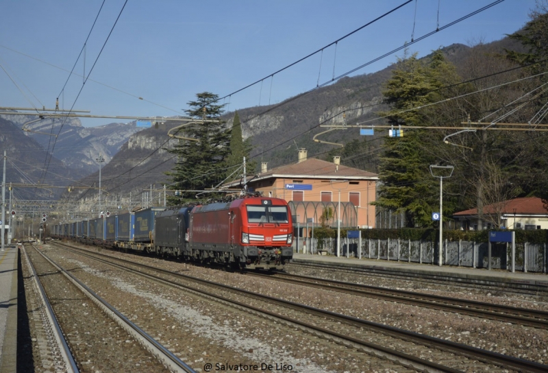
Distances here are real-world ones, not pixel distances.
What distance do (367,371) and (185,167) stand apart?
208 feet

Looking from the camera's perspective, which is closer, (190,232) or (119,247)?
(190,232)

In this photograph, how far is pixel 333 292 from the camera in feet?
63.6

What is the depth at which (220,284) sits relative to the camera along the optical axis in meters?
21.6

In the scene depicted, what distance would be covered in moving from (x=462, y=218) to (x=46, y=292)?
36506mm

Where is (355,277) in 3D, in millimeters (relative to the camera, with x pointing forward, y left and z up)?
(26469, -3616, -4009)

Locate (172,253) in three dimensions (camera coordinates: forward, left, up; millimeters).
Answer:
(38094, 6423, -4246)

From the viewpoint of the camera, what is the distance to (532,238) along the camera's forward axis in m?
28.2

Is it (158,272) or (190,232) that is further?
(190,232)

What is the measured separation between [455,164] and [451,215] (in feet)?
30.8

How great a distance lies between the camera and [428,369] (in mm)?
8922

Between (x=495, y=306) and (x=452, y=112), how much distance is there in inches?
1275

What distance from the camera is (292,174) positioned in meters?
66.6

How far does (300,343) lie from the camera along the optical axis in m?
11.2

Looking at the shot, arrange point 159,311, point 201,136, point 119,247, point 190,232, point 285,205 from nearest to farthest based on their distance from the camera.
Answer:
point 159,311, point 285,205, point 190,232, point 119,247, point 201,136

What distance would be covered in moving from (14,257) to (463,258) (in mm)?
28278

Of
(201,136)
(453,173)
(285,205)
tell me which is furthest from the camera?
(201,136)

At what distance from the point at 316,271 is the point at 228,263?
4490 mm

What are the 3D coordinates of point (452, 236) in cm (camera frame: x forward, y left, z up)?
(3334, -993, -276)

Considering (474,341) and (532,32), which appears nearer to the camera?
(474,341)

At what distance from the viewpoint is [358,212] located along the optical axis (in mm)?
68562

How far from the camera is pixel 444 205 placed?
50906 mm

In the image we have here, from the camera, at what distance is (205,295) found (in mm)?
18797
